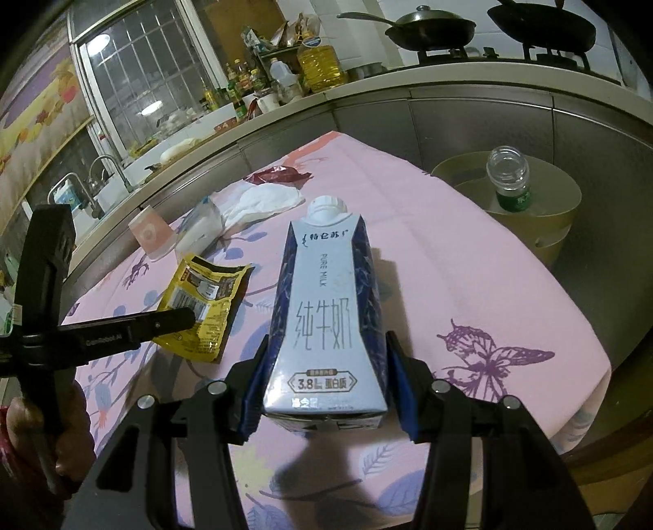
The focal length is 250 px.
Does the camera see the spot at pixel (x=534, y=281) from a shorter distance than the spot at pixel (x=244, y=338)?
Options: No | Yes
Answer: Yes
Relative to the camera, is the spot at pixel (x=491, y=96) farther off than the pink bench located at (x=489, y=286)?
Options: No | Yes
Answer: Yes
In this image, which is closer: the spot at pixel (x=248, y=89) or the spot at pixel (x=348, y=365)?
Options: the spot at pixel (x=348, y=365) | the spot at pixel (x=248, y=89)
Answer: the spot at pixel (x=348, y=365)
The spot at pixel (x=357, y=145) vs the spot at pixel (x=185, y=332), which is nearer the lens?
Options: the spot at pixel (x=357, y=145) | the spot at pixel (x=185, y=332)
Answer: the spot at pixel (x=185, y=332)
